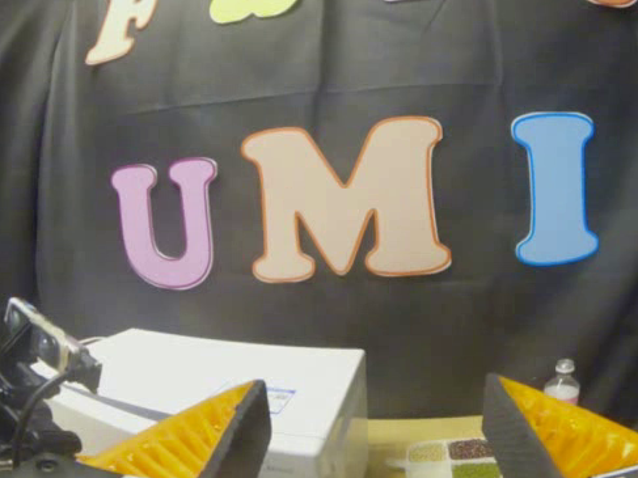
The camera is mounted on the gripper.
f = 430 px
(1) Am I right that pixel (540,296) is closer to the camera than pixel (205,47), or not? Write 1 for yes and 0 for no.
Solution: 1
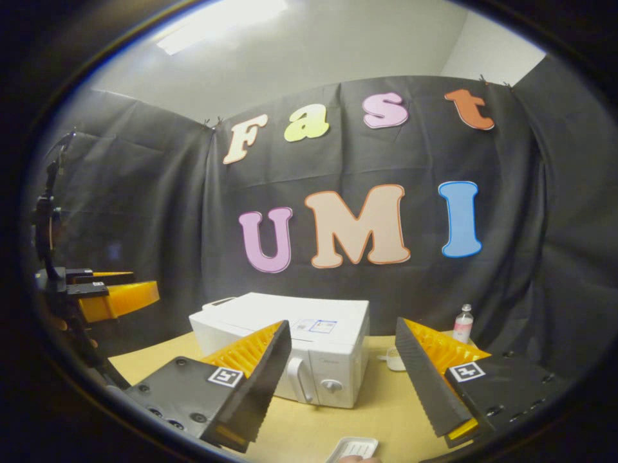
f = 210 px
(2) Am I right that pixel (257,213) is closer to the camera than pixel (403,269), or not? Write 1 for yes and 0 for no.
Solution: 0
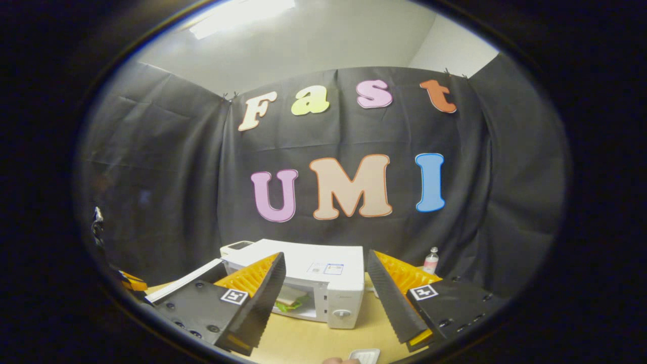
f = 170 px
(3) Am I right that pixel (242,104) is closer to the camera than pixel (389,72), or not? Write 1 for yes and 0 for no.
Solution: 0
